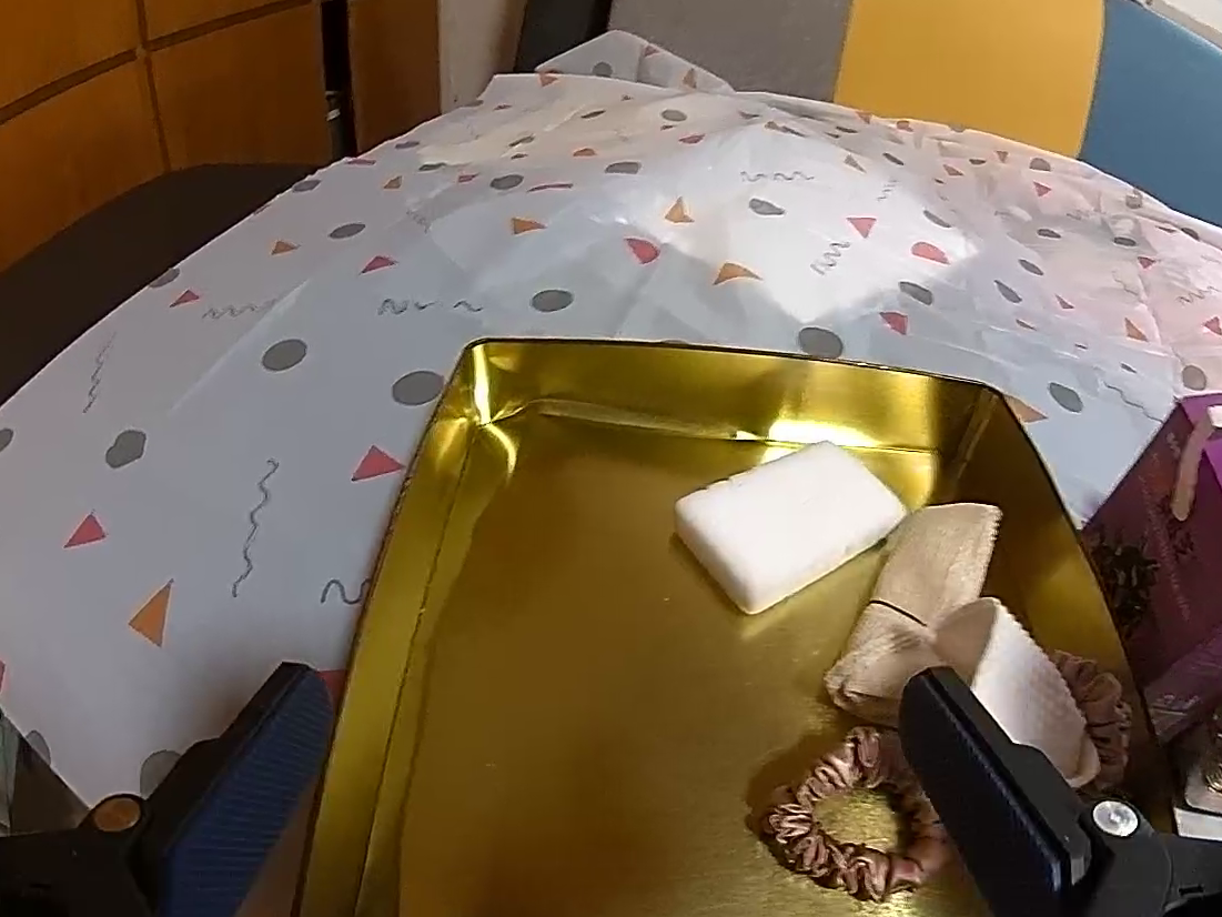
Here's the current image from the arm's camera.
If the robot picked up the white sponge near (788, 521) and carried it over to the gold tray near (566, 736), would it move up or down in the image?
Down.
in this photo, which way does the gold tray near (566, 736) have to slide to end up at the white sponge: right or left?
Right.
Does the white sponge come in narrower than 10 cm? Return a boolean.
True
